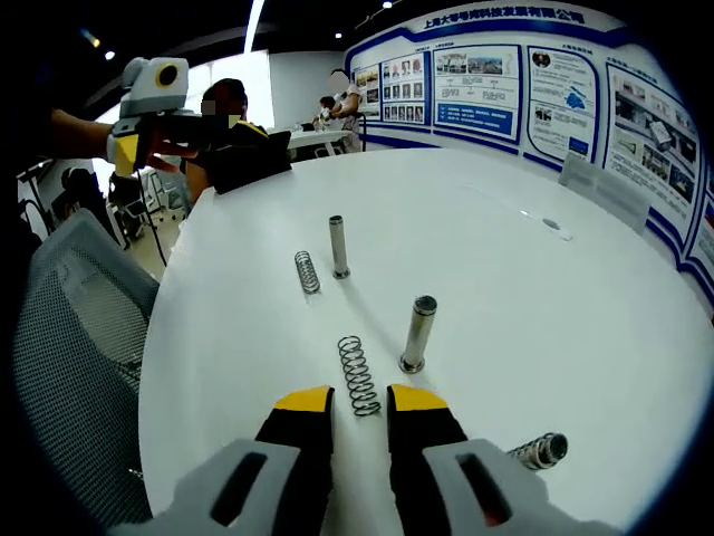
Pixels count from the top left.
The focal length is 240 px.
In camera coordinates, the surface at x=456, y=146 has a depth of 2.209 meters.
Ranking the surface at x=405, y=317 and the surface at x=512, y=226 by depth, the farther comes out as the surface at x=512, y=226.
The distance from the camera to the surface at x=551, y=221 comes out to 0.325 meters.
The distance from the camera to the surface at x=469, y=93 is 1.693 meters.
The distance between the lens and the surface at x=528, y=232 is 0.285 meters.
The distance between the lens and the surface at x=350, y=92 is 1.871 meters.
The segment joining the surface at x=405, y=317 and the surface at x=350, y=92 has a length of 2.564 meters.
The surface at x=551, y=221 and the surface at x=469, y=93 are 2.384 meters apart.
